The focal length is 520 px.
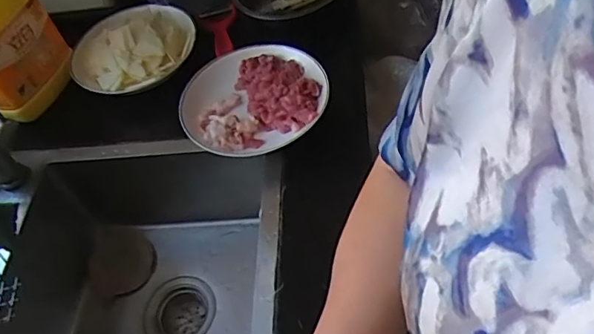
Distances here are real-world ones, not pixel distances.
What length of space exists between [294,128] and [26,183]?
397mm

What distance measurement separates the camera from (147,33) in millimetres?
776

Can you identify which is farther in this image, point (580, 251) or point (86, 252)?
point (86, 252)

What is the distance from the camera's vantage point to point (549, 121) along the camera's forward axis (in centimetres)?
23.1

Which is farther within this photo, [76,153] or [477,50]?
[76,153]

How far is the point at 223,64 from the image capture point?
0.744 metres

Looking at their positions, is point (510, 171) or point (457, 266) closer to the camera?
point (510, 171)

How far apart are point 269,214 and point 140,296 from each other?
0.285 m

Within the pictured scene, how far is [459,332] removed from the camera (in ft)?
0.889

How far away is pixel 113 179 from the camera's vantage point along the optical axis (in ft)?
2.464

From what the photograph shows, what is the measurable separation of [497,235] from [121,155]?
57.9cm

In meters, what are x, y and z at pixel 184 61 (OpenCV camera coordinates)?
(-0.170, -0.159, 0.774)

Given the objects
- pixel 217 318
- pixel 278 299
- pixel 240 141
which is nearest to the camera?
pixel 278 299

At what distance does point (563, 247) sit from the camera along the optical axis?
237 millimetres

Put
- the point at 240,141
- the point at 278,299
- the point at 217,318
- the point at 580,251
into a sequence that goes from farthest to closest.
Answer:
the point at 217,318 > the point at 240,141 > the point at 278,299 > the point at 580,251

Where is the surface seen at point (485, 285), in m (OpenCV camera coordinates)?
(0.094, 0.059, 0.261)

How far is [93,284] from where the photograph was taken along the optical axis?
2.524ft

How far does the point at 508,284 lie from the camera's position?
0.253 meters

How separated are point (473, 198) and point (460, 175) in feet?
0.066

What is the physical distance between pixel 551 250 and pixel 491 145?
0.192 feet

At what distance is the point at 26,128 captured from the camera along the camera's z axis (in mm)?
742

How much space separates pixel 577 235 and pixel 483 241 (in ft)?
0.145

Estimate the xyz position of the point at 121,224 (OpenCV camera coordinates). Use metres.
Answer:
(-0.284, 0.093, 0.831)
